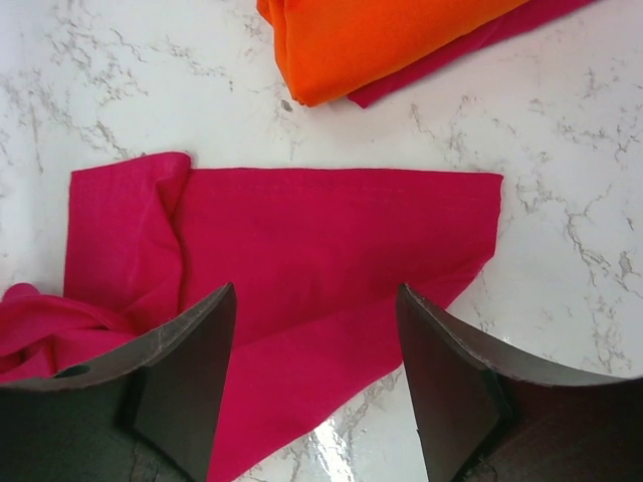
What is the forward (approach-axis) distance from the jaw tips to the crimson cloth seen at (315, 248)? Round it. 8cm
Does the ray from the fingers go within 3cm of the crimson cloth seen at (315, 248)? no
